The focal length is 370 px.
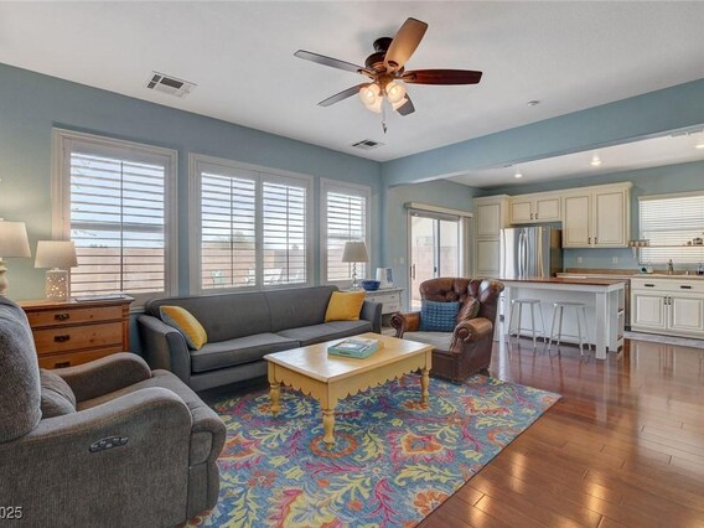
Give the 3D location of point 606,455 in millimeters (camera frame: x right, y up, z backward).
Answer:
(1595, -1200, -2314)

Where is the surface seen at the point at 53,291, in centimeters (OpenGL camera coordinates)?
(-231, -22, -283)

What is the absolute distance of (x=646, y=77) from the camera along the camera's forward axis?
10.1 ft

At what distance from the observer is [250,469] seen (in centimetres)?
219

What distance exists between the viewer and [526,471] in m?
2.16

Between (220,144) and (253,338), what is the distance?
2.16m

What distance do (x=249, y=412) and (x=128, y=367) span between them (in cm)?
106

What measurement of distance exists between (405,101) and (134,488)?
2.70 metres

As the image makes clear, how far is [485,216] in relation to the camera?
7766 mm

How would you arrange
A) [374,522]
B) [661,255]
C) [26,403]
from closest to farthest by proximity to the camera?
[26,403] → [374,522] → [661,255]

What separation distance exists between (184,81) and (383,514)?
346 cm

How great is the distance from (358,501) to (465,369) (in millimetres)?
1938

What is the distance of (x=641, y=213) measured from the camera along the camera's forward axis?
20.6 feet

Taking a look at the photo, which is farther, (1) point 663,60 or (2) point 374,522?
(1) point 663,60

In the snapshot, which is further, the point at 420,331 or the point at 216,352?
the point at 420,331

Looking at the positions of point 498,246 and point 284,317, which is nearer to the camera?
point 284,317

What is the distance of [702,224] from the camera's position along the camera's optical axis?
226 inches

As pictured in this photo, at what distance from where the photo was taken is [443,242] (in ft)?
23.5

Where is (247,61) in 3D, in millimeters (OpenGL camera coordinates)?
(-802, 1550, -2805)

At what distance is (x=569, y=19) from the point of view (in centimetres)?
232

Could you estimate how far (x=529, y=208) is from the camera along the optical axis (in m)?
7.38

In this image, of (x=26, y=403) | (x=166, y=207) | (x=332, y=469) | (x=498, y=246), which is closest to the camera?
(x=26, y=403)

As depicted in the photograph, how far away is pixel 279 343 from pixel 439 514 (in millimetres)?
2067
